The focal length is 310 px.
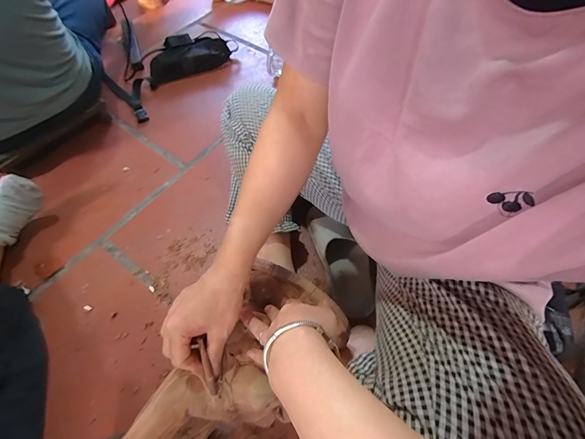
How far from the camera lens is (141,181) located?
0.76 metres

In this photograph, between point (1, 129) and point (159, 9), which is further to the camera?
point (159, 9)

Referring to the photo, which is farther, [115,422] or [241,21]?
[241,21]

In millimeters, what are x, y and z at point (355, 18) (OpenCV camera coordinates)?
(47, -151, 230)

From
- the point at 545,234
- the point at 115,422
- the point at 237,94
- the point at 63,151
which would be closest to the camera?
the point at 545,234

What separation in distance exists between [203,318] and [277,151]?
198 millimetres

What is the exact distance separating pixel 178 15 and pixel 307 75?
1207mm

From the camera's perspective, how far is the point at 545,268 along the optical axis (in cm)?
16.1

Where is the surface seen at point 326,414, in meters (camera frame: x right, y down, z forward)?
(0.020, 0.113, 0.177)

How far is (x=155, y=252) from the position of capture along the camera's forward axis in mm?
668

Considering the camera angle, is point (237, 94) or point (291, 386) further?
point (237, 94)

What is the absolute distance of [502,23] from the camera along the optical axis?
16.3cm

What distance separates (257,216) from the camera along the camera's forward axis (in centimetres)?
34.7

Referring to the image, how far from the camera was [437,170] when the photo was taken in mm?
208

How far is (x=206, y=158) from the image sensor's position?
0.81 metres

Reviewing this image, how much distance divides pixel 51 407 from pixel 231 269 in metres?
0.46

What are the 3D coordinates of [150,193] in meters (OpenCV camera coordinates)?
(-0.346, -0.063, 0.750)

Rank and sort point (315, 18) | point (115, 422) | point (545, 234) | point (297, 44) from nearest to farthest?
point (545, 234) < point (315, 18) < point (297, 44) < point (115, 422)

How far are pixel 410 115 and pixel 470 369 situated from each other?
19.5cm

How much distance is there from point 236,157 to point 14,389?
543 mm

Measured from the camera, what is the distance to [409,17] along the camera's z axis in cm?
20.4

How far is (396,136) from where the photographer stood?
9.72 inches

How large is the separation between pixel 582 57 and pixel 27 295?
84.6 cm
